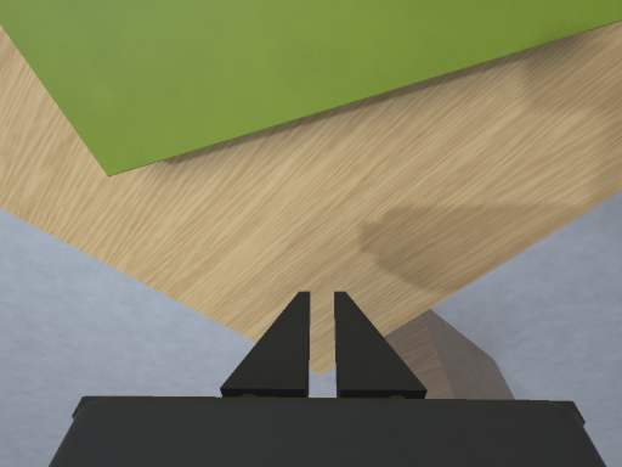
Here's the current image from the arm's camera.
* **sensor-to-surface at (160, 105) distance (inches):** 6
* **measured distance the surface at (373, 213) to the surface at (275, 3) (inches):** 6
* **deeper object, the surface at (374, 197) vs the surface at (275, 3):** surface at (374, 197)
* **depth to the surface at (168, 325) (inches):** 53
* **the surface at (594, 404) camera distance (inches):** 73
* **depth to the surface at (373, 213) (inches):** 10
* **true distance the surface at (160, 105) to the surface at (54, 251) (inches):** 48
